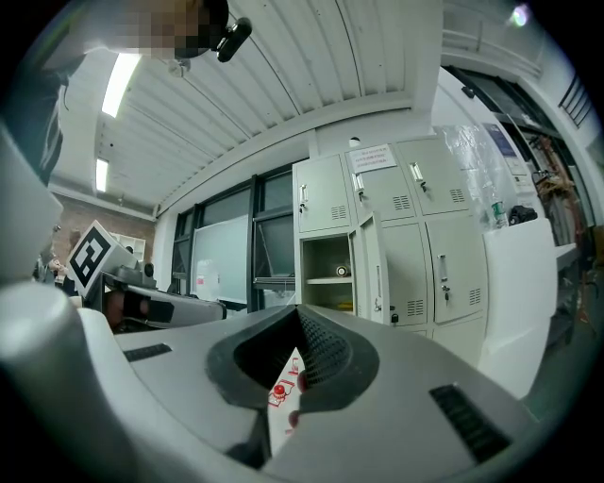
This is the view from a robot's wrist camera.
From where the picture was taken, the spot at pixel (377, 262) is about 37.1 centimeters away.
The depth of the open door at (377, 278) is 37.7 centimeters.
The estimated depth of the spot at pixel (393, 127) from the camera is 105.4 centimeters.
In the comparison between the spot at pixel (385, 162) and the spot at pixel (293, 269), the closer to the camera is the spot at pixel (385, 162).
The image puts the spot at pixel (310, 194) at a depth of 74.5 centimeters.
